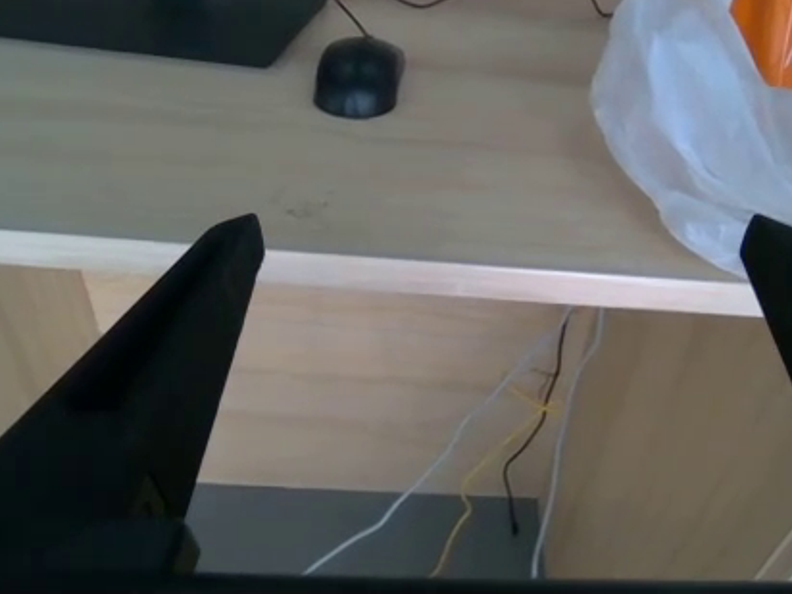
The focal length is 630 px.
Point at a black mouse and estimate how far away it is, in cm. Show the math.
Pixel: (360, 66)
Edge pixels: (317, 70), (398, 84)
Span in pixels = sqrt((398 - 317)^2 + (84 - 70)^2) = 82 px
Real span: about 4.9 cm
Distance = focal length * real span / span in pixels = 630 * 4.9 / 82 = 37.6 cm
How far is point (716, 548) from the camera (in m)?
0.53
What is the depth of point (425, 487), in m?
1.12
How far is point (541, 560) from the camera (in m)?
1.06
